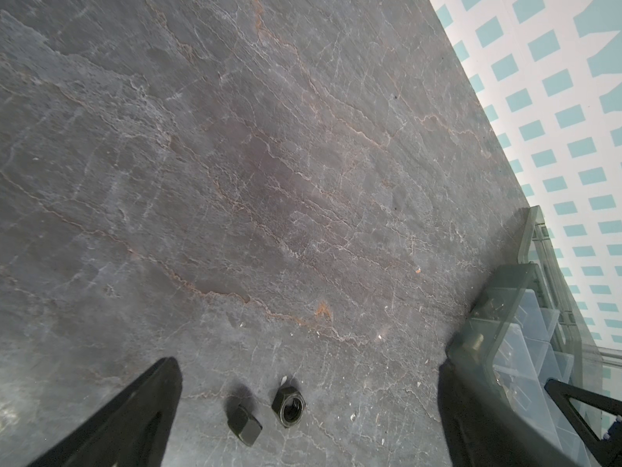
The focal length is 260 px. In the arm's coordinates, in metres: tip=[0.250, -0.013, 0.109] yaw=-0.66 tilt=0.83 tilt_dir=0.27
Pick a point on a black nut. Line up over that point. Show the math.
Black nut: pixel (289, 404)
Where the gripper would land: (221, 328)
Offset right in the image ≈ 0.051 m
Offset up in the image ≈ -0.056 m
Image right, in the arm's axes = (cos(yaw), sin(yaw)) = (cos(-0.66), sin(-0.66)) = (0.790, -0.613)
Image up, in the arm's axes = (-sin(yaw), cos(yaw)) = (0.613, 0.790)
Move = offset right · image right + offset up · image up = 0.051 · (0.790, -0.613) + (-0.056) · (0.613, 0.790) = (0.006, -0.076) m
Target = tip + move = (0.250, -0.013) + (0.006, -0.076) = (0.256, -0.089) m
Length of the move = √(0.006² + (-0.076)²) = 0.076 m
Lined up before moving (within 0.02 m)? 0.076 ≥ 0.02, so no
